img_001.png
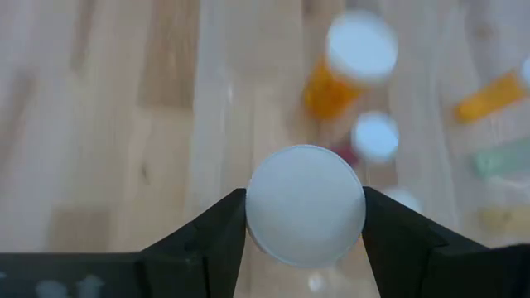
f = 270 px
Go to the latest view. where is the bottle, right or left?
Right
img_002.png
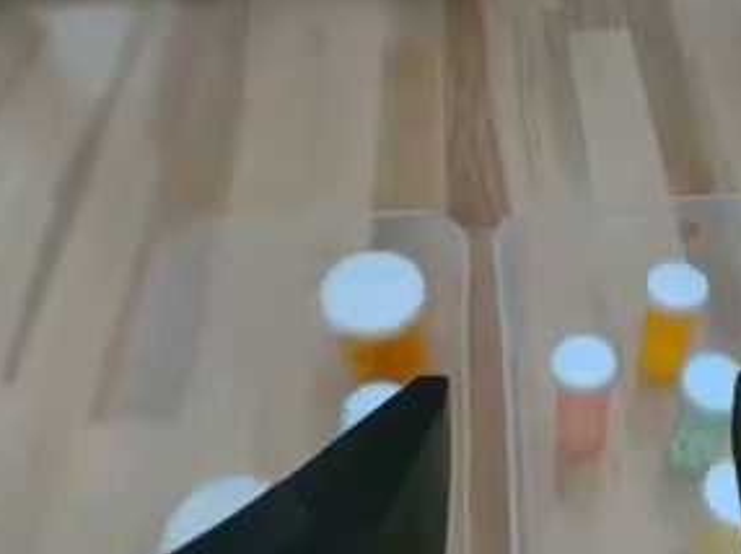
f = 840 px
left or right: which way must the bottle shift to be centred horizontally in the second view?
Left
